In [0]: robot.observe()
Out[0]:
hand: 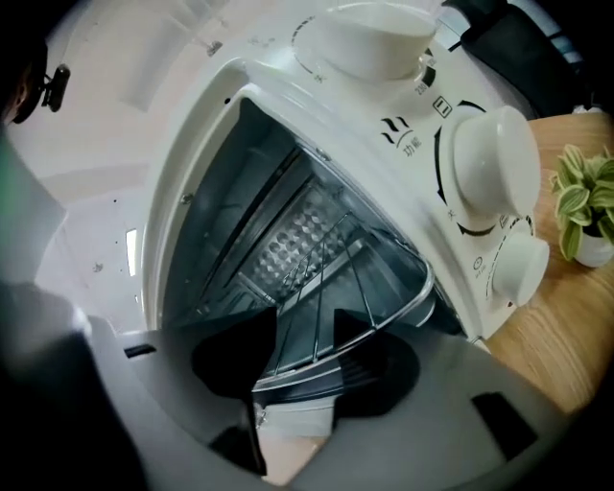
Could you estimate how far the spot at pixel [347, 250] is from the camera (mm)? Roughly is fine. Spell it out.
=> Two hundred seventy-five millimetres
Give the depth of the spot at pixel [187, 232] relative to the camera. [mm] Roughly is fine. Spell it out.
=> Eighty-one millimetres
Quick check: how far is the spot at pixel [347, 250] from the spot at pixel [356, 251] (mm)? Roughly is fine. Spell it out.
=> Twenty millimetres
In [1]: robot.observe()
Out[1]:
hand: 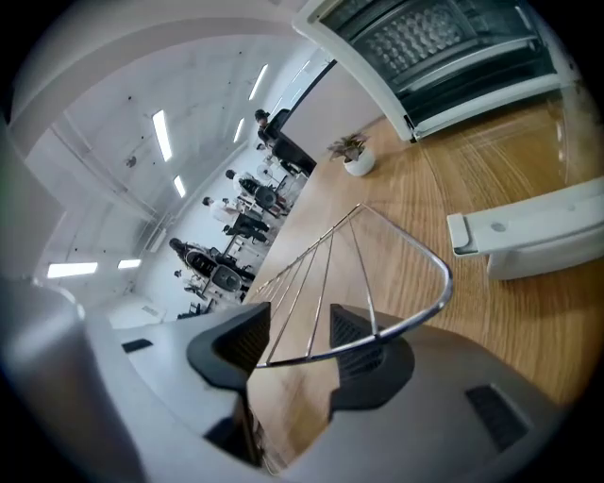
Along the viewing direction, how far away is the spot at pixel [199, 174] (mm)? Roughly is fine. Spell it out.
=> Four thousand two hundred ninety-nine millimetres
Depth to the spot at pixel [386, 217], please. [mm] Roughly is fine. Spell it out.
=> One hundred seventy millimetres
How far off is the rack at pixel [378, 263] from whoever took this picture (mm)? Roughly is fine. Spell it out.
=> One hundred forty-five millimetres
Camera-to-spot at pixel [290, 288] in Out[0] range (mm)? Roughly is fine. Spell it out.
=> Three hundred fifty-five millimetres
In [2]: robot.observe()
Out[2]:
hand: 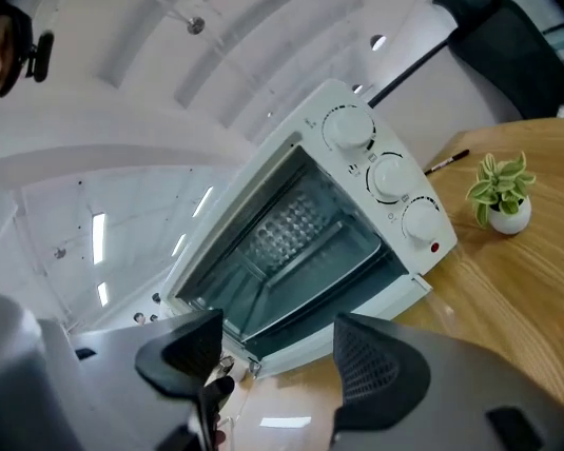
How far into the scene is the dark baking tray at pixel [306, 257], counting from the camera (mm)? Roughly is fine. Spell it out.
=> Four hundred one millimetres
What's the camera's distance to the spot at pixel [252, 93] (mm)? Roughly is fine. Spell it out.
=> Three thousand two hundred sixty-five millimetres
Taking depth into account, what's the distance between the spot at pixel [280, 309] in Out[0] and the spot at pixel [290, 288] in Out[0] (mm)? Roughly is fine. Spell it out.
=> Sixty-one millimetres
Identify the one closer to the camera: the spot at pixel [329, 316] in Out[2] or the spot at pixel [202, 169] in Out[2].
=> The spot at pixel [329, 316] in Out[2]
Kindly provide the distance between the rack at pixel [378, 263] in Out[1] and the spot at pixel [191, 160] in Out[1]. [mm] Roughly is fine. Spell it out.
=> Six thousand one hundred forty-three millimetres
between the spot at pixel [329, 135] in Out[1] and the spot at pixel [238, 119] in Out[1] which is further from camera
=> The spot at pixel [238, 119] in Out[1]
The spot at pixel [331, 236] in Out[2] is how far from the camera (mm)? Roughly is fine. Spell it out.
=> Three hundred seventy-three millimetres
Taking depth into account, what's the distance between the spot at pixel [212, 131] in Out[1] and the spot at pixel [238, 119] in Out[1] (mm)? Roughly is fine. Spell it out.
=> One thousand thirty-eight millimetres
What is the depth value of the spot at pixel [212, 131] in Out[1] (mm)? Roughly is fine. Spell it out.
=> Three thousand seven hundred ninety-six millimetres
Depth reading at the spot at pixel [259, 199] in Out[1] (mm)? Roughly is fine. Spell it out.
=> Two thousand nine hundred eight millimetres
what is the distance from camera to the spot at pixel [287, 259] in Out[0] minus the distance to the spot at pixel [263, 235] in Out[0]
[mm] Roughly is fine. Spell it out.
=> Sixty-five millimetres
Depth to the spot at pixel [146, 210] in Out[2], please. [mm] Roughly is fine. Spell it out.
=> Three thousand four hundred five millimetres
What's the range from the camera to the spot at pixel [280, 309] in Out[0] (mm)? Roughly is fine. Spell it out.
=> Three hundred forty-six millimetres
